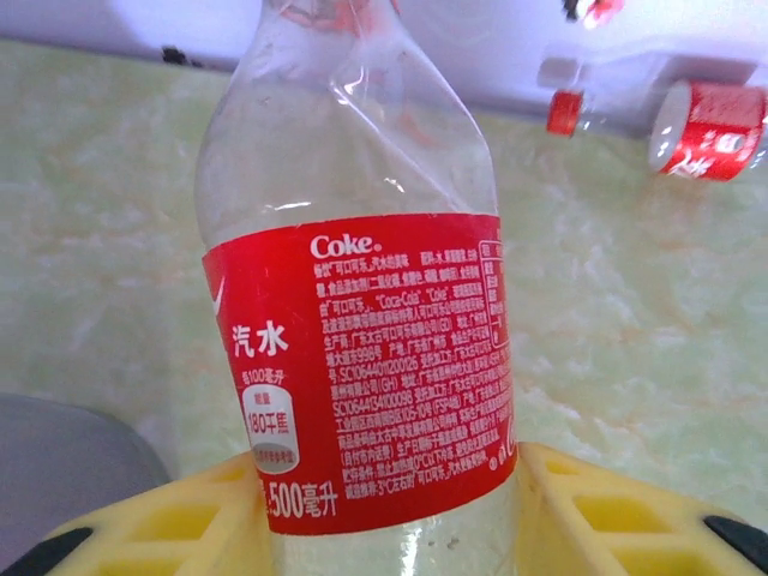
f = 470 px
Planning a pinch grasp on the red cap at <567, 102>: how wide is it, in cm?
2.0 centimetres

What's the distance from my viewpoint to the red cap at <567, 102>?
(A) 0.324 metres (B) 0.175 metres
(A)

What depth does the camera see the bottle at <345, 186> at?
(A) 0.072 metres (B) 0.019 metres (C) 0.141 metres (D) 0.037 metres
(A)

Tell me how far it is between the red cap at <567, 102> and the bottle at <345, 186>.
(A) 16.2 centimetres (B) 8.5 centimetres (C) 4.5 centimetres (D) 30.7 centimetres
(D)

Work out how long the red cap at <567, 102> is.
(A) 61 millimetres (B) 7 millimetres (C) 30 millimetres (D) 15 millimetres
(C)

